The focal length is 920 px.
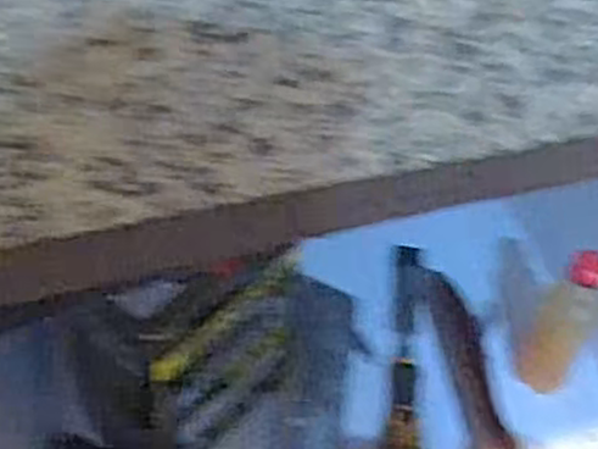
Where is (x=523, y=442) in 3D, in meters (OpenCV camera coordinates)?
(0.201, 0.194, 0.829)

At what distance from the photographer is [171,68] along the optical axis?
0.30m

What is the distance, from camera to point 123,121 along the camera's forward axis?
0.32 m

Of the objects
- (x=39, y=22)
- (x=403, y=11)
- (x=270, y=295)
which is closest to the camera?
(x=39, y=22)

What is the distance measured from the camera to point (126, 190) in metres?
0.34

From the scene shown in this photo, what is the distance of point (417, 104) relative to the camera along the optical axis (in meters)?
0.35

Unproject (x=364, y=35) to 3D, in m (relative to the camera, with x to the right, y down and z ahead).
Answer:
(0.023, -0.065, 0.317)

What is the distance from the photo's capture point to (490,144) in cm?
38.7

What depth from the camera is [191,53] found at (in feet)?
0.98

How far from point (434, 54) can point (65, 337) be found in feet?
1.63

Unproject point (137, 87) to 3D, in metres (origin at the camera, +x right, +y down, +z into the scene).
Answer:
(-0.053, -0.045, 0.306)

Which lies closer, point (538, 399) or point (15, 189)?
point (15, 189)

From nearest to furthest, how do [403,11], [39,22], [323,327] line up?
[39,22] < [403,11] < [323,327]

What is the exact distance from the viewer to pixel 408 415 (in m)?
0.84

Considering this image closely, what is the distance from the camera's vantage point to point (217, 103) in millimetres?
319

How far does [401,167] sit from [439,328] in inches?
22.62

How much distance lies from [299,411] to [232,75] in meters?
0.55

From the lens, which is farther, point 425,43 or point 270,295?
point 270,295

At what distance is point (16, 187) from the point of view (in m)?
0.32

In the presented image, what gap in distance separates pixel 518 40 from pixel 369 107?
61 mm

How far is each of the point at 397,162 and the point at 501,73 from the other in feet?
0.18

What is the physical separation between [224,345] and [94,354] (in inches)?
4.97

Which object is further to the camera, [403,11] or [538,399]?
[538,399]
